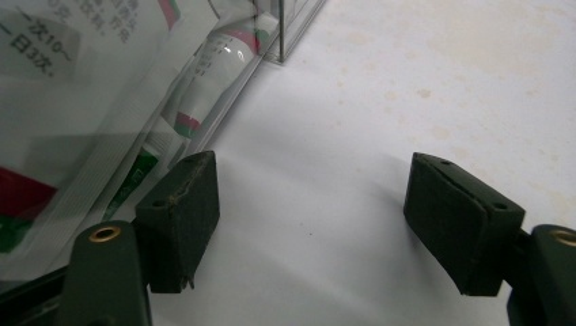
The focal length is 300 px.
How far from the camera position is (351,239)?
4.03 inches

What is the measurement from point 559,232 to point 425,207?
0.028 metres

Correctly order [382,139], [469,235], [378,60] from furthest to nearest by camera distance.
1. [378,60]
2. [382,139]
3. [469,235]

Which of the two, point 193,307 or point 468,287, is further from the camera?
point 193,307

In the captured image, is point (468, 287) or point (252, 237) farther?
point (252, 237)

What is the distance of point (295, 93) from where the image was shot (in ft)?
0.432

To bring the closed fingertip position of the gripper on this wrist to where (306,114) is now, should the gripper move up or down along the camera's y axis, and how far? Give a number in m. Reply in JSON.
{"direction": "up", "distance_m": 0.027}

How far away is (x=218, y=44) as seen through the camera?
11.8cm

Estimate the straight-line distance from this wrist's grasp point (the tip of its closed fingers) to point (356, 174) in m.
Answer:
0.018

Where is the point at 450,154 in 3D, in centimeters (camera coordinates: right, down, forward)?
(6.5, -0.3, 11.8)

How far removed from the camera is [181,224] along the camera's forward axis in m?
0.065

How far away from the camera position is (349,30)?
0.151m

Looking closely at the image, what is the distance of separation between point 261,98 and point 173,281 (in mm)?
86

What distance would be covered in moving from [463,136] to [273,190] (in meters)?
0.082

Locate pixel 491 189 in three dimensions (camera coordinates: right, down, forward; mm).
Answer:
(48, 6, 70)

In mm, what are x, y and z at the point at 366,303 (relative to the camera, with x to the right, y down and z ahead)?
(25, 45, 93)

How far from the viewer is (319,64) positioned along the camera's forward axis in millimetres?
140

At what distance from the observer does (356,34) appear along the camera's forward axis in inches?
5.90

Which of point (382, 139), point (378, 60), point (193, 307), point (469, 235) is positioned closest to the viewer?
point (469, 235)

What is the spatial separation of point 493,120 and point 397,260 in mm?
77

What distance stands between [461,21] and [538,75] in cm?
4.6

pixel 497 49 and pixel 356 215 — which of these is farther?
pixel 497 49

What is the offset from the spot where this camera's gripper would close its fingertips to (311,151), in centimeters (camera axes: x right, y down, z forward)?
(0.1, -1.1, 0.6)

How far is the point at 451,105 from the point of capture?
12.9 centimetres

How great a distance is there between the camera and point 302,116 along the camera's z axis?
0.413 feet

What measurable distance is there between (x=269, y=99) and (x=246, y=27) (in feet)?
0.107

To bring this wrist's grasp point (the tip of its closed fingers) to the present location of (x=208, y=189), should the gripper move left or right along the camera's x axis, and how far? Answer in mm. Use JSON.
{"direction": "left", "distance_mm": 31}
